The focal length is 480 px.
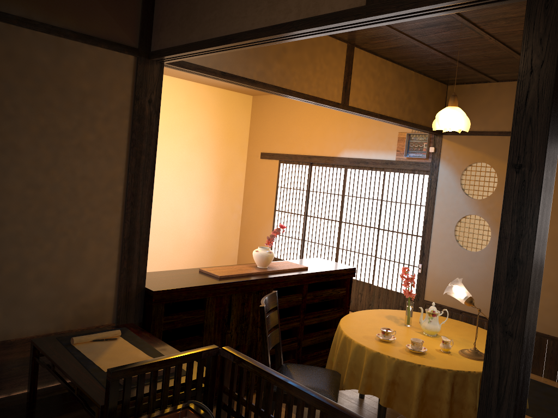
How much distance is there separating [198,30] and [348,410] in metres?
2.06

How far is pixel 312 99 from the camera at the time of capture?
4129 mm

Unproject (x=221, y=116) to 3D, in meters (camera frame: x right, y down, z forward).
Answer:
(-0.93, -1.28, 7.85)

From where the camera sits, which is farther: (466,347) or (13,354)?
(466,347)

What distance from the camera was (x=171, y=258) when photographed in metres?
7.47

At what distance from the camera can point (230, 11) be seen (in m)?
2.48

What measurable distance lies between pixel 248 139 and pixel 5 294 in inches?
234

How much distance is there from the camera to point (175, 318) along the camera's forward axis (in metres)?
3.28

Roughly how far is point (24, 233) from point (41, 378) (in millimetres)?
856

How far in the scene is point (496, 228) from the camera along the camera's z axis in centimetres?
529

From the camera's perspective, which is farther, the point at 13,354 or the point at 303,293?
the point at 303,293

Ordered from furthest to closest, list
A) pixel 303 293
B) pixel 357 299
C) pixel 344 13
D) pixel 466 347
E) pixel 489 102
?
pixel 357 299 > pixel 489 102 > pixel 303 293 > pixel 466 347 > pixel 344 13

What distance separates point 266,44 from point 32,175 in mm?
1461

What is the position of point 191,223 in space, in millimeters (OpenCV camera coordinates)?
(-1387, 451, 7659)

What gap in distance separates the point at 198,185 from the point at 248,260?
5.15 ft

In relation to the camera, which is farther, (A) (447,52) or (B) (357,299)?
(B) (357,299)

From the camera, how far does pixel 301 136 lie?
7415mm

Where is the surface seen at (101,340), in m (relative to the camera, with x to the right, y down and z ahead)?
(-0.99, 0.81, 2.69)

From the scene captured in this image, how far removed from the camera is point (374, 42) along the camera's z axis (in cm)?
430

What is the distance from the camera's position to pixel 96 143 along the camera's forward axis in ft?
9.45

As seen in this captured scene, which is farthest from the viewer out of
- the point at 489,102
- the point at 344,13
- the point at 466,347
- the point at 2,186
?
the point at 489,102

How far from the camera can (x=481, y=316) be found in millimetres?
5357

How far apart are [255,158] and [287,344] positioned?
4.50 metres
